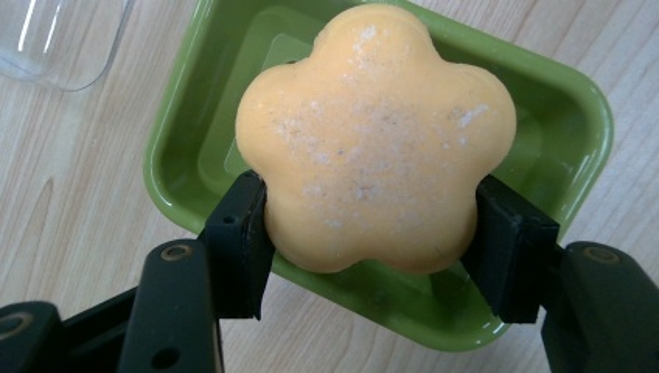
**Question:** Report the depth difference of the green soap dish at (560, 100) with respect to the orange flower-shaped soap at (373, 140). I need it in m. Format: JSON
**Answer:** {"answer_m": 0.034}

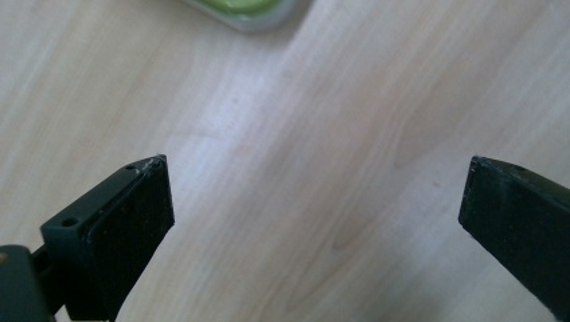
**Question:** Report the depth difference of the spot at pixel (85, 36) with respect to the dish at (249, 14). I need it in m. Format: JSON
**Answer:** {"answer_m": 0.045}

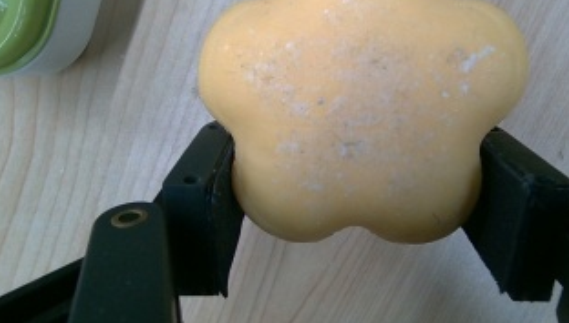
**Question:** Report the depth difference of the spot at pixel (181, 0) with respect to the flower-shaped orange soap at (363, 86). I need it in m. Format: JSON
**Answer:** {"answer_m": 0.070}

